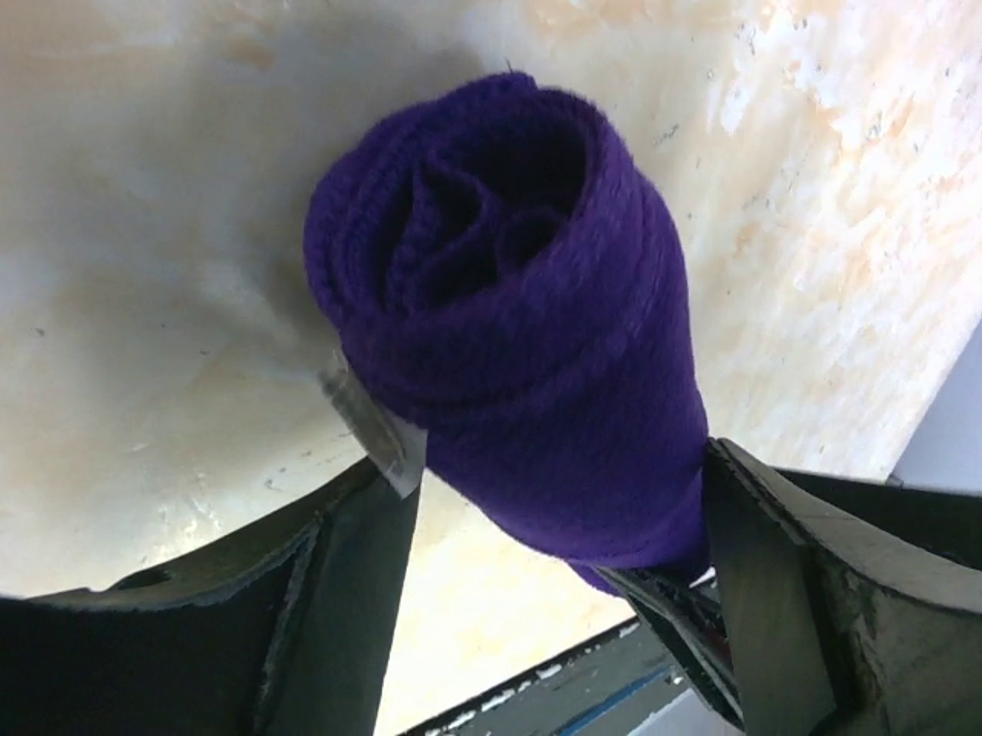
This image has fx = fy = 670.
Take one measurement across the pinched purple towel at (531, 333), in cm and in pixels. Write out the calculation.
Physical span ~ 11.7 cm
Endpoints: (415, 106), (651, 565)
Span in pixels = sqrt((651 - 415)**2 + (565 - 106)**2) = 516 px
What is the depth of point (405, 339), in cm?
10.1
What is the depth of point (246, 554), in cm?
8.2
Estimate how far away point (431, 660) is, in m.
0.237
